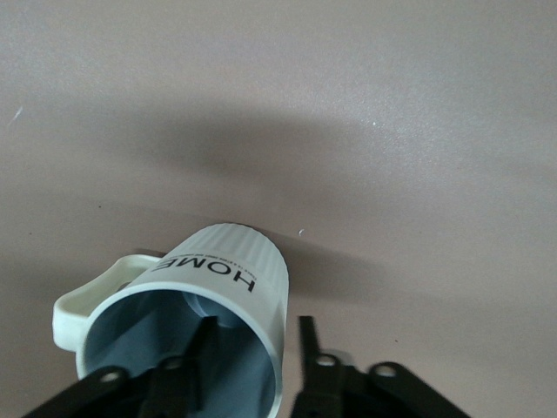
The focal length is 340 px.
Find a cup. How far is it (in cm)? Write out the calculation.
Pixel: (136, 317)
Opposite edges: (53, 320), (285, 320)
Span in the image = 285 - 53 = 232 px
Actual span ≈ 10.5 cm
Distance = focal length * actual span / span in the image = 340 * 10.5 / 232 = 15.4 cm
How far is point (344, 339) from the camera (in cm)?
22.5
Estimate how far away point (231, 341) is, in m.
0.188
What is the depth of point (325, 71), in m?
0.190
